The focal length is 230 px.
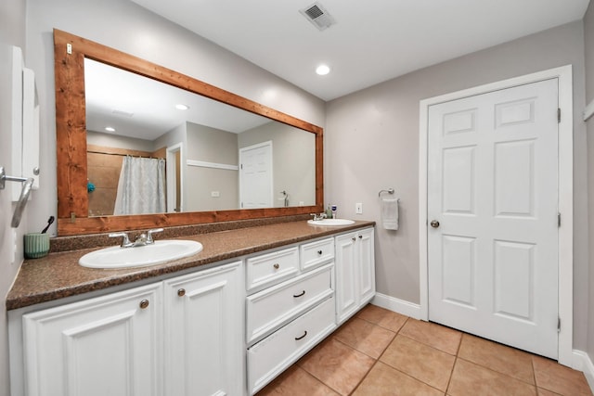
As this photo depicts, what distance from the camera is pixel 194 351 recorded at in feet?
3.40

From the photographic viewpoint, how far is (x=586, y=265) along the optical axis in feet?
4.93

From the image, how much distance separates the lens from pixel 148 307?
0.91 m

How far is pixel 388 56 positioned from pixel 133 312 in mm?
2378

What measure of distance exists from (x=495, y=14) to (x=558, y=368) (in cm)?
235

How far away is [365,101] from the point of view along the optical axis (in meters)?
2.48

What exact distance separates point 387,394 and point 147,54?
2.51m

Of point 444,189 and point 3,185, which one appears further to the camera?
point 444,189

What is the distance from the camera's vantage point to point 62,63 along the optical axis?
117 centimetres

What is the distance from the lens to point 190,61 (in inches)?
65.1

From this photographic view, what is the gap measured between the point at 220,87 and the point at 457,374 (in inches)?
102

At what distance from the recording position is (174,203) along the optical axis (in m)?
1.58

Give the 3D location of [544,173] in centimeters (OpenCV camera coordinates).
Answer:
(172, -17, 162)

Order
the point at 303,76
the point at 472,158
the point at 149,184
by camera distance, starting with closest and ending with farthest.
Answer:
the point at 149,184 < the point at 472,158 < the point at 303,76

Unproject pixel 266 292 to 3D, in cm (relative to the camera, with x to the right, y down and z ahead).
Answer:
(-17, 54, 133)

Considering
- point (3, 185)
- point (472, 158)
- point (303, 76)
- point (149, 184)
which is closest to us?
point (3, 185)

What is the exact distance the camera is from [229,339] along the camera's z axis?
3.80 feet

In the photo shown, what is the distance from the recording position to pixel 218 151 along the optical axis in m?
1.88

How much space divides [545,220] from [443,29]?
1511 mm

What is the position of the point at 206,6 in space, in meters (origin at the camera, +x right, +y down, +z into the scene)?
(-0.56, -1.19, 1.45)

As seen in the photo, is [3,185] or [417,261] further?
[417,261]

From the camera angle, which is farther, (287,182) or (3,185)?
(287,182)

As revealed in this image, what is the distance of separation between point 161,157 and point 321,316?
5.16 ft
